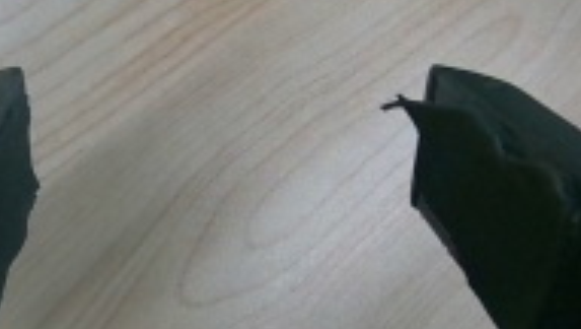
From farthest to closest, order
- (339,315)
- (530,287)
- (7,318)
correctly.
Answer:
(339,315) → (7,318) → (530,287)

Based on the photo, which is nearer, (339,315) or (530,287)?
(530,287)

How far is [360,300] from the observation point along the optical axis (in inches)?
6.97

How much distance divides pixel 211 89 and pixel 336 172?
3.9cm

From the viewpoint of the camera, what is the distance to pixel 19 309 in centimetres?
14.9

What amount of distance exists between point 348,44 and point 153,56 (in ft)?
0.177

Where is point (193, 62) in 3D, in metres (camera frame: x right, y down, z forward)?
(-0.026, -0.027, 0.169)

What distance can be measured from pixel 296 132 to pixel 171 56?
38mm

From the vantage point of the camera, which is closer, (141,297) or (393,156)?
(141,297)

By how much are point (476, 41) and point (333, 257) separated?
0.247ft

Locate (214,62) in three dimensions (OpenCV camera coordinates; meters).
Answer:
(-0.020, -0.027, 0.171)

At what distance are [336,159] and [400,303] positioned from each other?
0.132ft

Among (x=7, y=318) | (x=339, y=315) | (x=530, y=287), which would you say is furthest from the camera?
(x=339, y=315)

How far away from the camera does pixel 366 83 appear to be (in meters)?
0.185

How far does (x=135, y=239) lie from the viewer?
16.0 cm

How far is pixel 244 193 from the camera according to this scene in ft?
0.558

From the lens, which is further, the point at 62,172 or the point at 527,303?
the point at 62,172

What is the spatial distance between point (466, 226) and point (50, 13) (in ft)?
0.374

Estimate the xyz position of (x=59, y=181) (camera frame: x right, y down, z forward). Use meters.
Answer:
(-0.056, 0.004, 0.155)

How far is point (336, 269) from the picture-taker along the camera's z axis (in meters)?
0.176

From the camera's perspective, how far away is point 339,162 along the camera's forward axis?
17.9cm

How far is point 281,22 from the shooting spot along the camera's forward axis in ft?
0.586

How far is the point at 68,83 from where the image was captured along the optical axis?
0.158 meters
